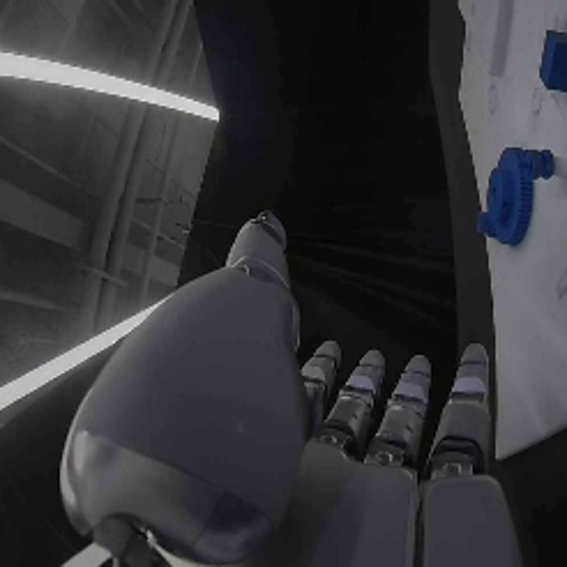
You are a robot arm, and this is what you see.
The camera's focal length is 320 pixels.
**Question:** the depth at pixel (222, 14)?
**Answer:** 123 centimeters

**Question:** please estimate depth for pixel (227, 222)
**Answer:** 158 centimeters

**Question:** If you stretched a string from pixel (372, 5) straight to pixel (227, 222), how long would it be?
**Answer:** 107 centimeters

